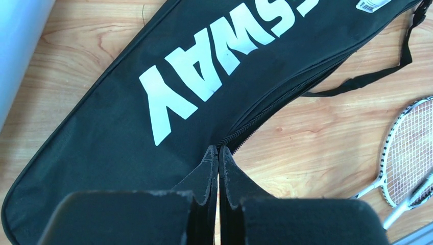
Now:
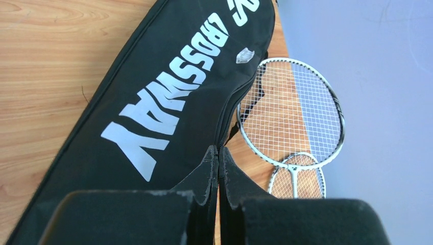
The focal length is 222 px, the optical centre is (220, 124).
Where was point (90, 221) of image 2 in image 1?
on the gripper
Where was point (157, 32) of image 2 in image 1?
out of view
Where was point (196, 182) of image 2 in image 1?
on the gripper
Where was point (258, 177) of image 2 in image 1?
[381, 113]
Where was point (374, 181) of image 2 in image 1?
out of view
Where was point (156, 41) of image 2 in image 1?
out of view
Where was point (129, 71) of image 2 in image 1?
out of view
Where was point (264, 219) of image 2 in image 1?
on the gripper
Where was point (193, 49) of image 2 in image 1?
out of view
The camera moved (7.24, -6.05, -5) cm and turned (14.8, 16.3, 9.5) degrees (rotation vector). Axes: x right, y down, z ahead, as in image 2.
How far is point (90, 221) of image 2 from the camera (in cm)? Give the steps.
In image 1: it moves with the camera, so can't triangulate
Depth ≈ 3.1 cm
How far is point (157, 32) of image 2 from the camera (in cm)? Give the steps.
In image 1: out of view, so can't triangulate
Depth ≈ 32.8 cm
